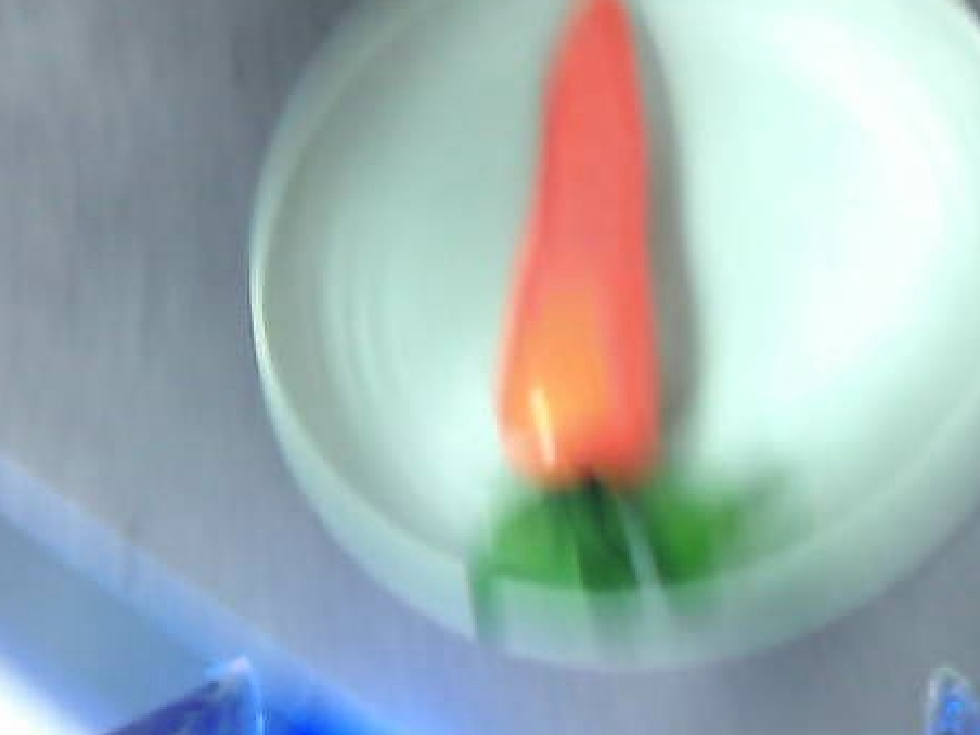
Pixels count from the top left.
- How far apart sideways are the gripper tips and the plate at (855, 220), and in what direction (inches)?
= 2.6 right
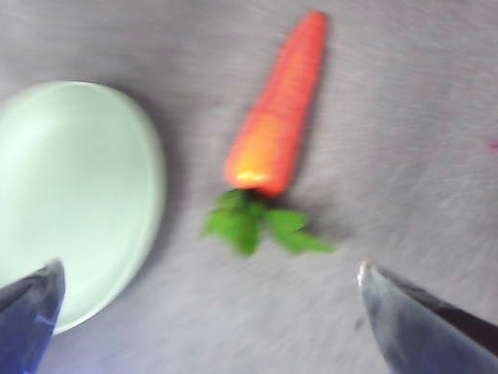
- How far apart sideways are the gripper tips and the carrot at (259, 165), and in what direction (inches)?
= 1.1 right
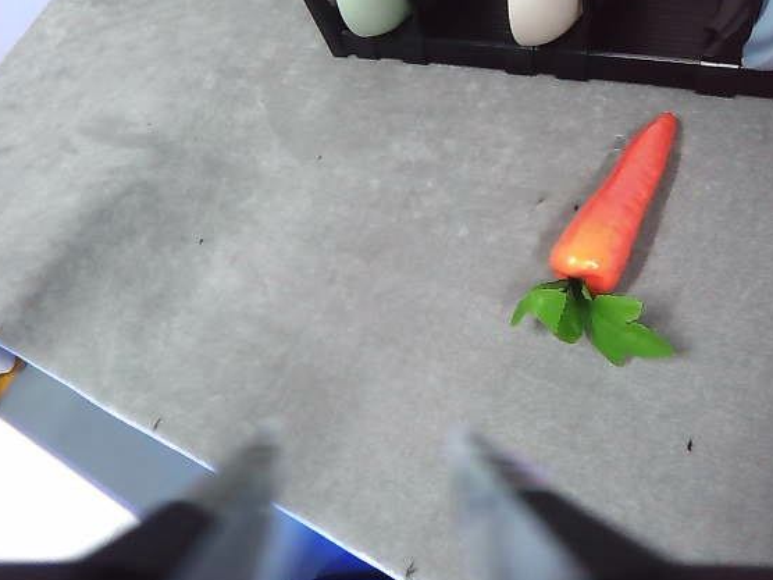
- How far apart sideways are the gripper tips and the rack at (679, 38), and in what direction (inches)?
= 8.3 right
